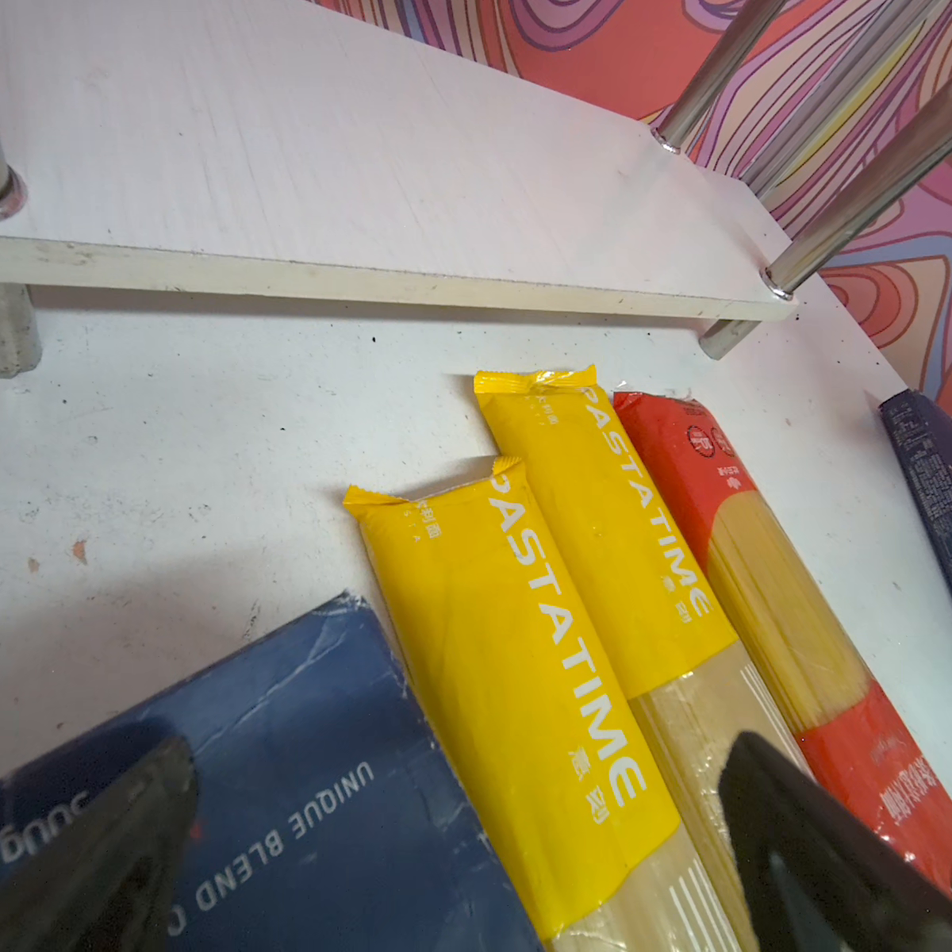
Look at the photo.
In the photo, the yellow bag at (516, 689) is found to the right of the gripper.
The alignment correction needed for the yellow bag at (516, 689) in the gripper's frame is 2cm to the right and 6cm down.
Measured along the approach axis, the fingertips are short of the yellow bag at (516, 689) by 7cm.
